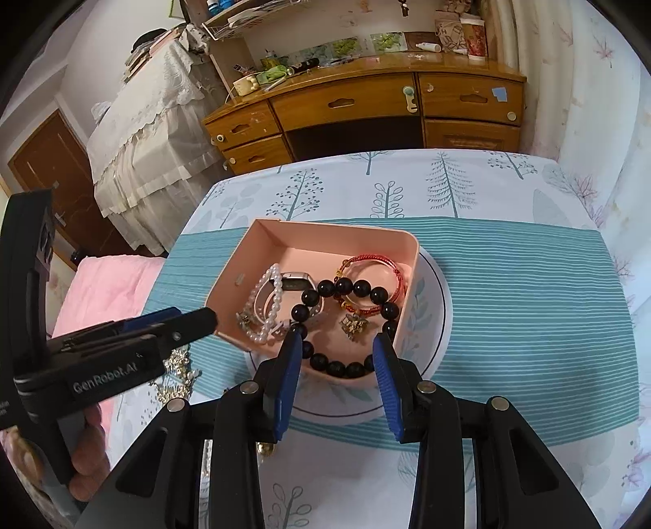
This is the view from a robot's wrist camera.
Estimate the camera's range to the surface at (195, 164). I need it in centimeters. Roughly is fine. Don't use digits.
Ninety-three centimetres.
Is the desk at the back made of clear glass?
No, it's brown wood.
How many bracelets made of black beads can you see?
There is one black beaded bracelet.
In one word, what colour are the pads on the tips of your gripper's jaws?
Blue
